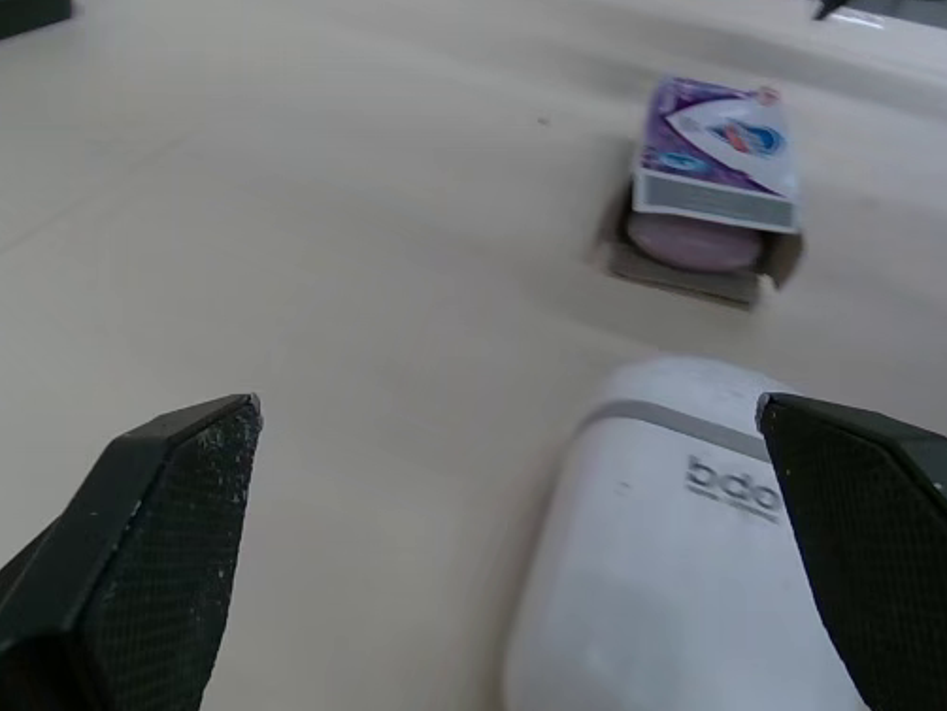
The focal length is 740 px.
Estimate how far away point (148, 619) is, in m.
0.066
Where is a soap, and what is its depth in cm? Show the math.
Location: (695, 242)
Opposite edges: (627, 234), (759, 257)
Apparent span = √((759 - 627)² + (257 - 234)²) = 134 px
Actual span ≈ 4.7 cm
Depth = focal length × actual span / apparent span = 740 × 4.7 / 134 = 26.0 cm
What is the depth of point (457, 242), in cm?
27.5
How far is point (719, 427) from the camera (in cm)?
16.4
